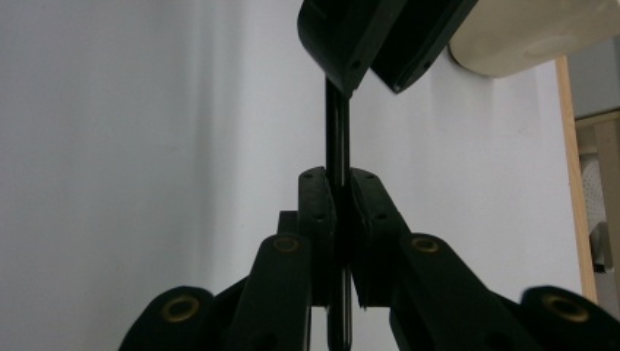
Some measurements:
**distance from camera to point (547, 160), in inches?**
It's about 13.7in away.

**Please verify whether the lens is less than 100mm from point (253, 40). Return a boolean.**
False

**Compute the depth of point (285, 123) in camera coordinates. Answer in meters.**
Roughly 0.190m from the viewpoint.

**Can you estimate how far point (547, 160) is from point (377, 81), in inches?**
Roughly 9.7in in a straight line.

